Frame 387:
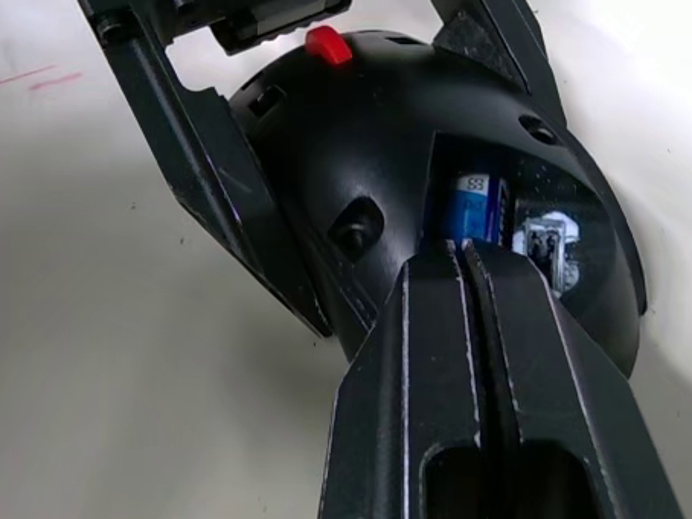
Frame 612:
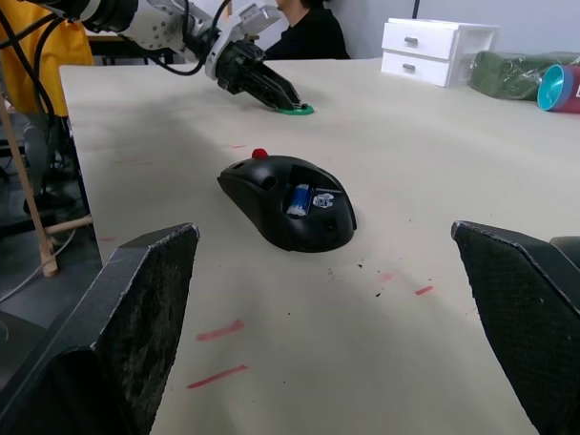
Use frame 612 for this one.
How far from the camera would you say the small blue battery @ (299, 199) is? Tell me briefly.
Close to 21.1cm.
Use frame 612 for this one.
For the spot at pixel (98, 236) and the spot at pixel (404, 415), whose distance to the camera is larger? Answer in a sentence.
The spot at pixel (98, 236) is farther.
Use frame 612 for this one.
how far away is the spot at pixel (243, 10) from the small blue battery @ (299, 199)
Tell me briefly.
Estimated: 31.3cm.
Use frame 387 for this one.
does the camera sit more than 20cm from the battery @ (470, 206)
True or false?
false
